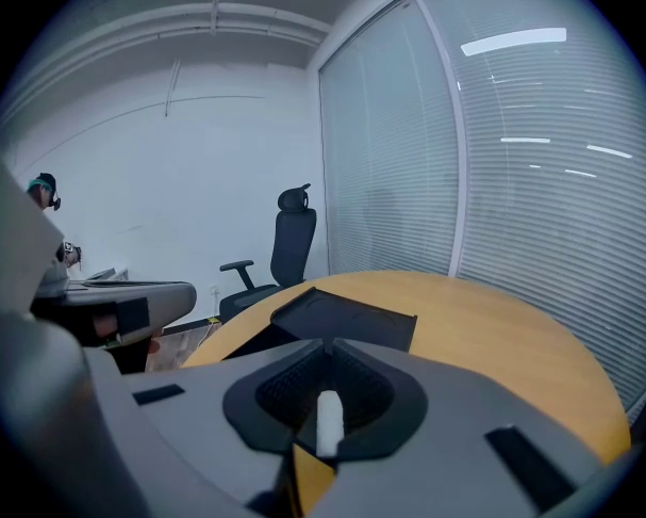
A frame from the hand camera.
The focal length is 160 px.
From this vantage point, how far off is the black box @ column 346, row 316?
about 293 millimeters
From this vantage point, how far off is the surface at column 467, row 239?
about 506 millimeters
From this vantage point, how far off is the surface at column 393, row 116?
about 649 millimeters
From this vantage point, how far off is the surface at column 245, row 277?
about 1156 millimeters
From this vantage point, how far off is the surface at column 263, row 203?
about 1340 millimeters
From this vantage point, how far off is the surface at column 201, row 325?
about 1382 millimeters
